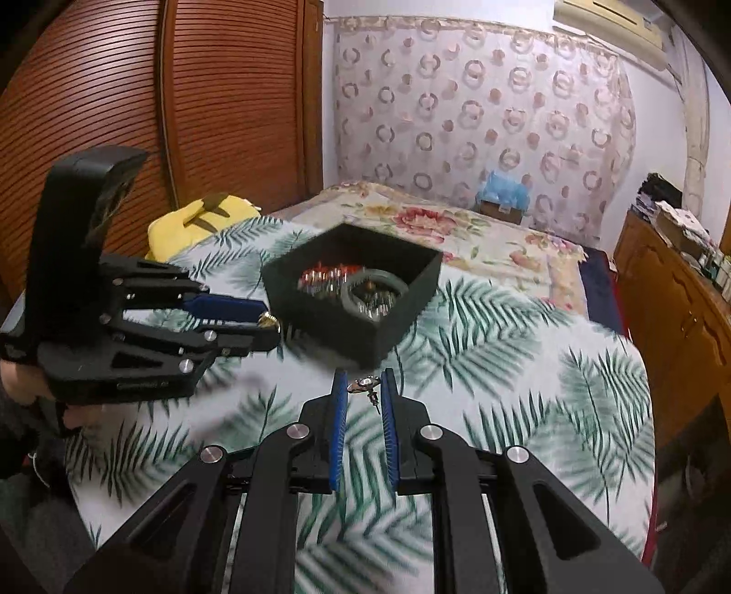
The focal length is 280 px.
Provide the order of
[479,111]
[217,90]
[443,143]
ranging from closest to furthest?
[217,90] < [479,111] < [443,143]

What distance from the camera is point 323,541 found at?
124mm

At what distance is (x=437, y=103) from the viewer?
156.2 centimetres

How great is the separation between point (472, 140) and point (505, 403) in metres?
2.013

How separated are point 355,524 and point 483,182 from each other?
2135mm

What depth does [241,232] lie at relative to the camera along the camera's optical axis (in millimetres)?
444

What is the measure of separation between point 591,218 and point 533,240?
0.977 m

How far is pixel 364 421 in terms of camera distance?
19.3cm

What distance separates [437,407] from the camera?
7.90 inches

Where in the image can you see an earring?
[366, 386]

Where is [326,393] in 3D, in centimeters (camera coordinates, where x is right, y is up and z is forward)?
(-2.9, -6.6, 21.1)

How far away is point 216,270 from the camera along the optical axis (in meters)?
0.350

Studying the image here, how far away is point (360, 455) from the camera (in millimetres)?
172

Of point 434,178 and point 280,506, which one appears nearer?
point 280,506

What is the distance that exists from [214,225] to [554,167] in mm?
2023

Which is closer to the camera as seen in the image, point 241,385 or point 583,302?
point 241,385

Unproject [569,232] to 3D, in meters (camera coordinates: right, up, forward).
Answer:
(1.489, 0.549, 1.586)

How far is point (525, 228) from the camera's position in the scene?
116.9cm
